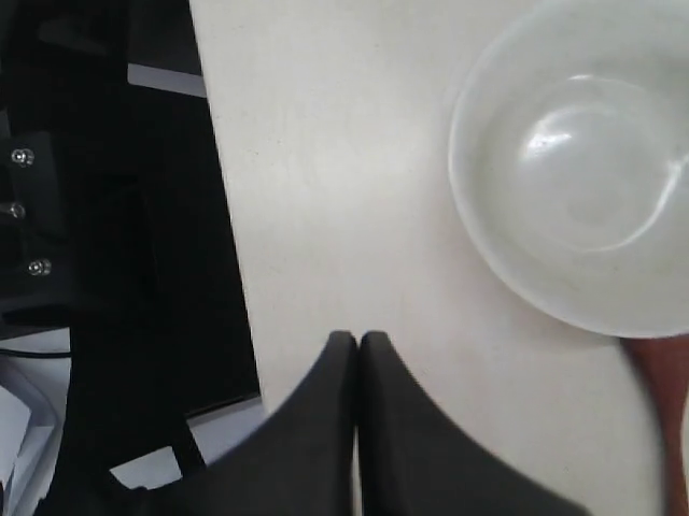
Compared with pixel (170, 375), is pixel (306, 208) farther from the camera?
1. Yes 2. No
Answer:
2
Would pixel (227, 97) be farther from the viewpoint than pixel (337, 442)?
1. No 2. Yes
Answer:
2
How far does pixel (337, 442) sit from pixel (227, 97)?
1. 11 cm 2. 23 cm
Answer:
2
